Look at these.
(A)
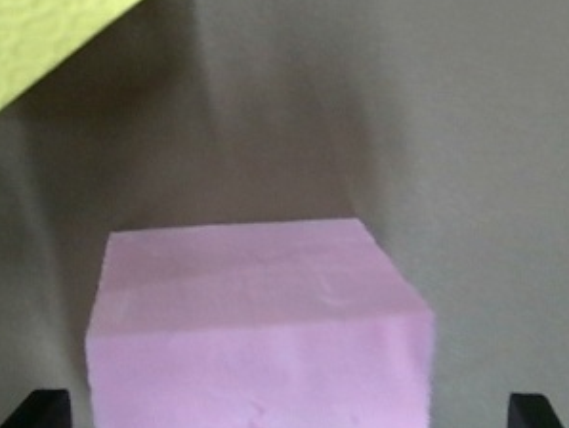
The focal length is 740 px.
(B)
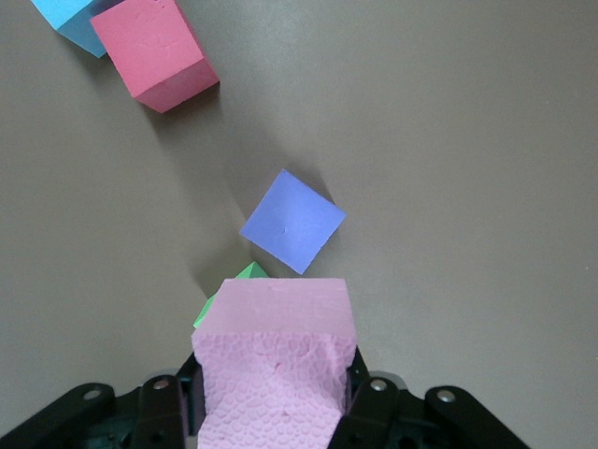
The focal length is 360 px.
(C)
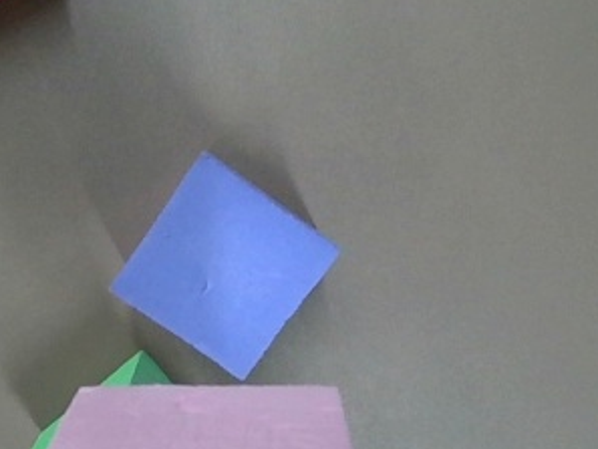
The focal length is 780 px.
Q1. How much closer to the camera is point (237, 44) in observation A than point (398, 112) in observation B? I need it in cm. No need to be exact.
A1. 15 cm

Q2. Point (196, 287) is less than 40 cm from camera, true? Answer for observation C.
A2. yes

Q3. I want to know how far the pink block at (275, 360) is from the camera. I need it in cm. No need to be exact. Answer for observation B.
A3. around 12 cm

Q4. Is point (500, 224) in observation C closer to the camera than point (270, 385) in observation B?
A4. no

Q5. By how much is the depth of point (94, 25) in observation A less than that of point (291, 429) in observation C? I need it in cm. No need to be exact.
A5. 3 cm

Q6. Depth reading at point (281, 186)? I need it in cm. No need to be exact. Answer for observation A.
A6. around 19 cm

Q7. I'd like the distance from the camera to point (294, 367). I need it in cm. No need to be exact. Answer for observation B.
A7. around 12 cm

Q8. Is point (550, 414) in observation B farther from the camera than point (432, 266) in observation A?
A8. yes

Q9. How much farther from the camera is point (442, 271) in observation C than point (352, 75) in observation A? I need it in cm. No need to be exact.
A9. 17 cm

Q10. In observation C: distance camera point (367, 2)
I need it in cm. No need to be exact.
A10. around 33 cm

